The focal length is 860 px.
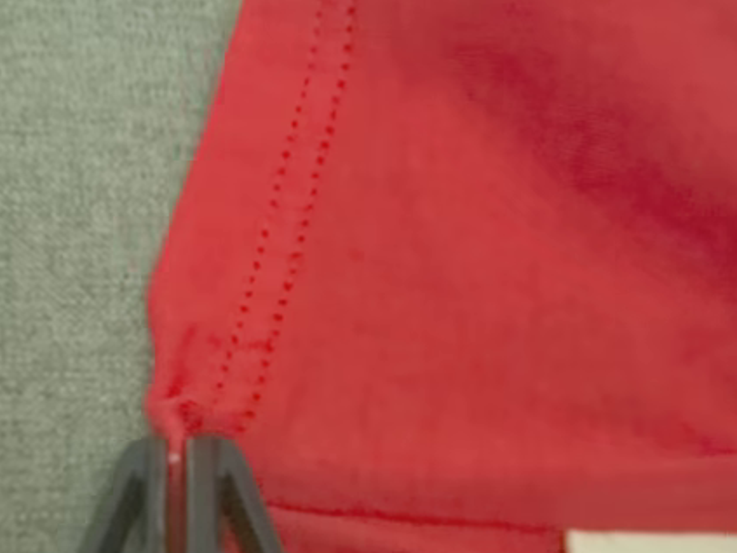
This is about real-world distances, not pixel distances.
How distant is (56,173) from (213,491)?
0.049 metres

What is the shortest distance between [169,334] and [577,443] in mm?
52

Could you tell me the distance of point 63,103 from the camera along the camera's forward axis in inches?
4.51

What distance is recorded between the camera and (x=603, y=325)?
0.122 meters

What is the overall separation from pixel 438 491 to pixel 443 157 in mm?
49

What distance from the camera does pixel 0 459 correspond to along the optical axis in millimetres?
88

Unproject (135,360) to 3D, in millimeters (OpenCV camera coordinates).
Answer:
(-28, 10, 99)

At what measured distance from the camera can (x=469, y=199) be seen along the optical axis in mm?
125

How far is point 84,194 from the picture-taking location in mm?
108

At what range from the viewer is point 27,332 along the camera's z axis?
0.096 metres

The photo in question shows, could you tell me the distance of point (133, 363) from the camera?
0.323 ft

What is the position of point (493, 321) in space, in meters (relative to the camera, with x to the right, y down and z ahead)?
(0.016, 0.006, 0.117)

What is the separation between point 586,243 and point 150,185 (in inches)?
2.36

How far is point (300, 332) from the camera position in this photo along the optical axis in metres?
0.108

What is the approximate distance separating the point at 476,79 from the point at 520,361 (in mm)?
43

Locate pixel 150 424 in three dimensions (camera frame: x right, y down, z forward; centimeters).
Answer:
(-2.5, 1.7, 9.5)

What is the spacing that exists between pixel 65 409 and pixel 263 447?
0.024m

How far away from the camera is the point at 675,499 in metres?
0.110
